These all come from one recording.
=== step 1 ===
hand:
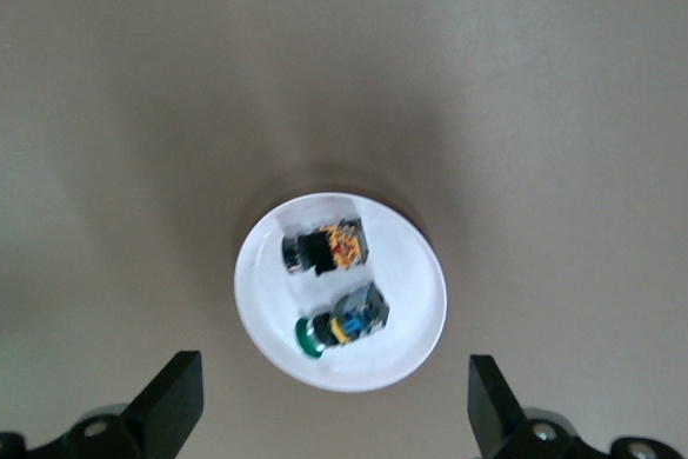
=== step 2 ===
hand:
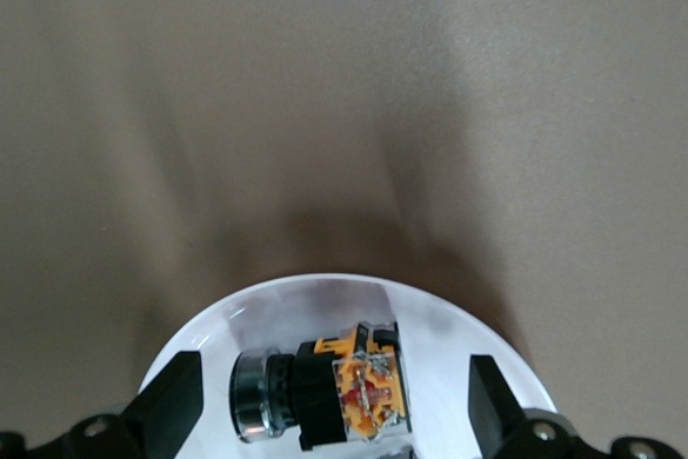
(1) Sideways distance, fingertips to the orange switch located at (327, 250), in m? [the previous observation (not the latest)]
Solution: Left: 0.021 m.
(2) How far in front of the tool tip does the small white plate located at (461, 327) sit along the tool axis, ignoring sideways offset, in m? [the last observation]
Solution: Approx. 0.023 m.
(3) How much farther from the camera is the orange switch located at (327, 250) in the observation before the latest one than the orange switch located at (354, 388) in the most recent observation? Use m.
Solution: 0.199 m.
